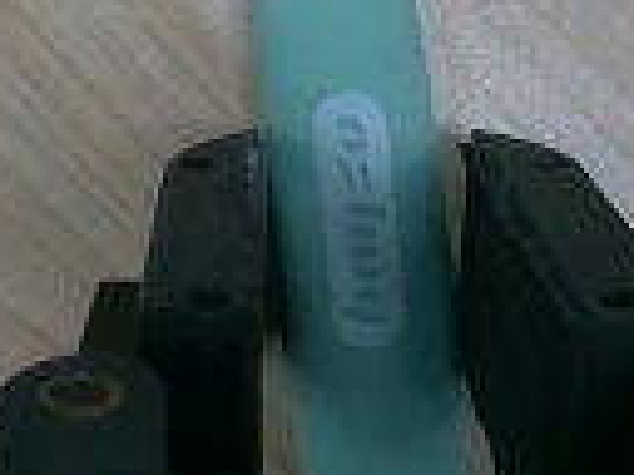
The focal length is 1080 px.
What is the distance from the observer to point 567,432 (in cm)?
7.4

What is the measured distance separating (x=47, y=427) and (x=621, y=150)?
7.0cm

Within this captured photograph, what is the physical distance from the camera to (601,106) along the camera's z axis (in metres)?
0.112

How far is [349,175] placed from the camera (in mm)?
89

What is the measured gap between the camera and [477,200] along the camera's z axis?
0.292 ft

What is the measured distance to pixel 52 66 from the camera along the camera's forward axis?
4.26 inches

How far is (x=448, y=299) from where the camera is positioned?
0.093m

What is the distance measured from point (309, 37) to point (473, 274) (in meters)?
0.024

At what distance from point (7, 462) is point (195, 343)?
0.048 feet

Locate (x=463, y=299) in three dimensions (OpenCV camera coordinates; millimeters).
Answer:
(12, 5, 94)

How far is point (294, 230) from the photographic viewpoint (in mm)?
90

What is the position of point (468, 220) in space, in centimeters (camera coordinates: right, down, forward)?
(1.2, -0.2, 9.1)

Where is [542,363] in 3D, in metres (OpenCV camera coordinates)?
(0.016, 0.009, 0.077)

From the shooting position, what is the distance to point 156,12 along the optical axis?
0.108 meters

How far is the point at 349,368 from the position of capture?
0.303ft
